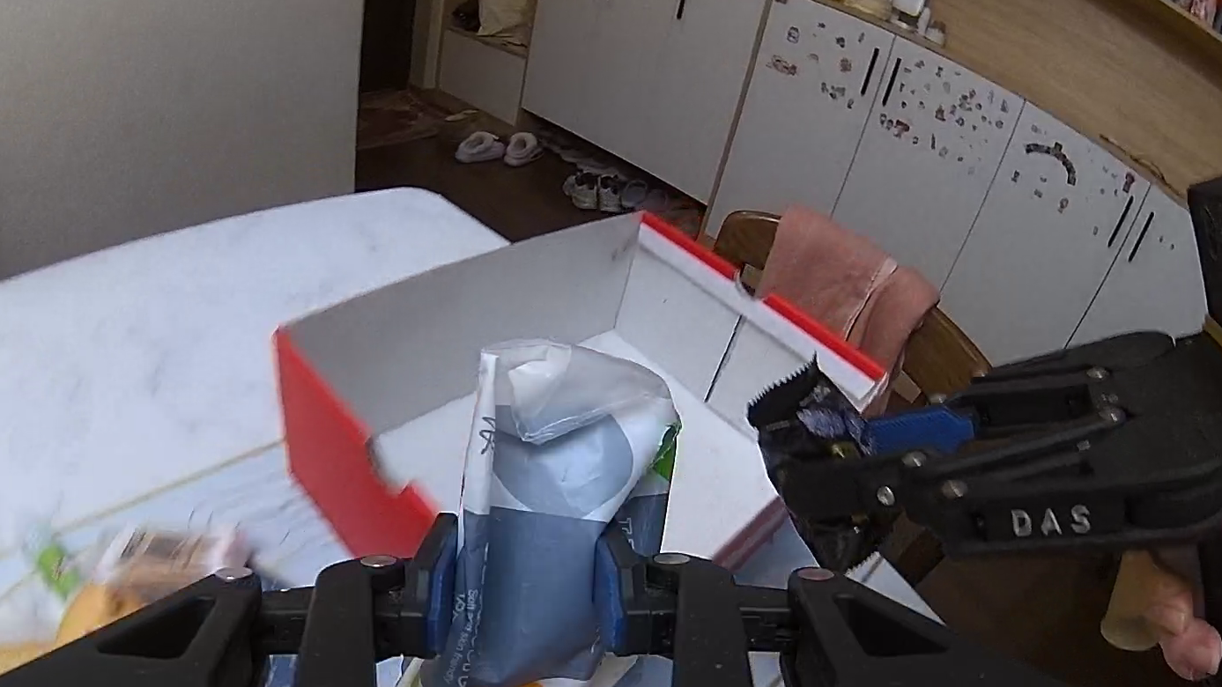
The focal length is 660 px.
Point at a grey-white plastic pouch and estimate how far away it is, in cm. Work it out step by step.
Location: (572, 446)
Endpoints: (527, 683), (590, 348)
Apparent span = sqrt((590 - 527)^2 + (683 - 348)^2) = 341 px
Real span: about 7.4 cm
Distance from the camera = focal length * real span / apparent span = 660 * 7.4 / 341 = 14.3 cm
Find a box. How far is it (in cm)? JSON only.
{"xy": [376, 371], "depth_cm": 37.2}
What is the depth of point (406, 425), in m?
0.417
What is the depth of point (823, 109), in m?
1.692
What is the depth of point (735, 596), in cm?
8.8
